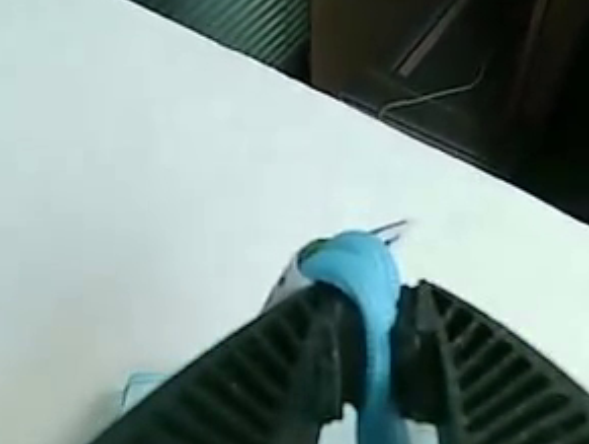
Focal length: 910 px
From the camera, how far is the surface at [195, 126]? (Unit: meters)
0.497 m.
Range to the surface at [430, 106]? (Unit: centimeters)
174.5 cm.
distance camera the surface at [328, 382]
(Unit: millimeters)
125 mm.
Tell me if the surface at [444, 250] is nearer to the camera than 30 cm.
Nope.
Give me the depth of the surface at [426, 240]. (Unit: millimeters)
451 mm.
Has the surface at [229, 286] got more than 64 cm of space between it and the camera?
Nope.
